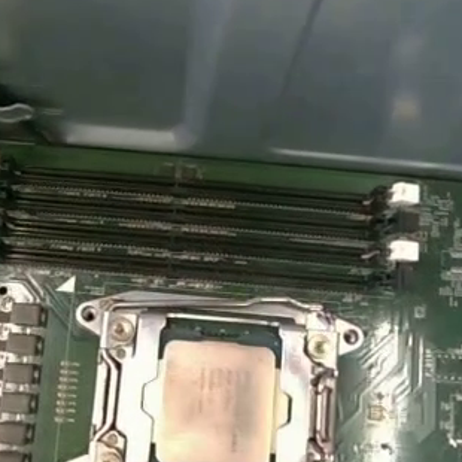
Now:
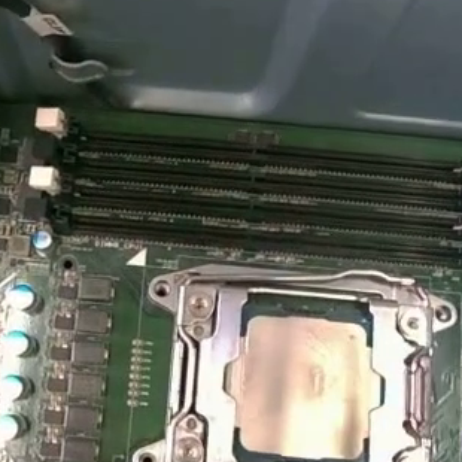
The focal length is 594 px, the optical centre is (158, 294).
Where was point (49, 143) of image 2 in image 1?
out of view
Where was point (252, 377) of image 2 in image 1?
[169, 397]
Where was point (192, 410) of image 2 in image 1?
[114, 427]
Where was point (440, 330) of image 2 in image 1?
[347, 352]
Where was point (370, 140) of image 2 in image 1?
[286, 174]
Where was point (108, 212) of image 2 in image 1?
[40, 242]
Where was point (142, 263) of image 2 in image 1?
[71, 289]
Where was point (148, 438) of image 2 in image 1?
[73, 453]
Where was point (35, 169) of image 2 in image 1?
out of view
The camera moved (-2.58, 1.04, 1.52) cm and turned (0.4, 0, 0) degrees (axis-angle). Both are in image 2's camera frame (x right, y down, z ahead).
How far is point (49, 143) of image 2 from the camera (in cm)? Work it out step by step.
Same point in image 1: out of view, so can't triangulate
Estimated depth ≈ 18.6 cm
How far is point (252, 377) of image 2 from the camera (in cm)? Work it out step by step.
Same point in image 1: (169, 397)
Lens distortion: small
Corrected for the turn = (169, 397) rotated by (-0.4, 0, 0) degrees = (169, 401)
Parallax in x = 169 - 252 = -83 px
Pixels from centre = 169 - 158 = 11 px
Depth = (focal length × move right - pixels from centre × move ahead) / parallax = (594 × (-2.58) - 11 × 1.52) / (-83) = (-1532.52 - 16.72) / (-83) = -1549.24 / (-83) = 18.7 cm
